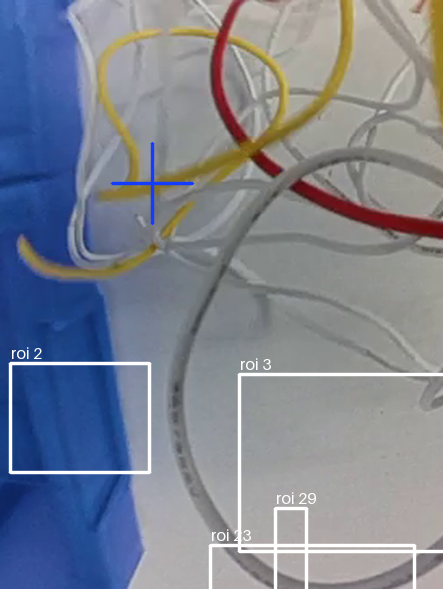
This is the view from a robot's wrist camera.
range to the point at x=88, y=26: 174 millimetres.
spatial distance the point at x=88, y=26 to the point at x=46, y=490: 193 millimetres.
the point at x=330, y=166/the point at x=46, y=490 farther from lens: The point at x=46, y=490.
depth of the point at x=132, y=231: 193 millimetres.
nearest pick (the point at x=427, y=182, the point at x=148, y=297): The point at x=427, y=182.
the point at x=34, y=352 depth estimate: 148 millimetres.
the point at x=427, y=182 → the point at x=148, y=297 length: 105 millimetres.
